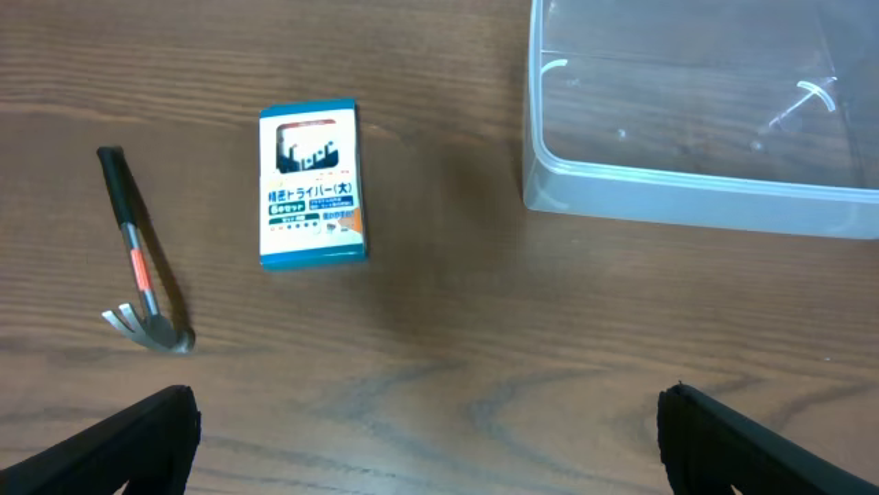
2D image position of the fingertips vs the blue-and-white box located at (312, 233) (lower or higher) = lower
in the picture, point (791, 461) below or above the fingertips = below
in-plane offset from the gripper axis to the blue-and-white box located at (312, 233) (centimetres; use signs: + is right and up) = (-9.6, -6.3)
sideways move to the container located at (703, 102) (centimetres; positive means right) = +23.5
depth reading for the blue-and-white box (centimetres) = 33.0
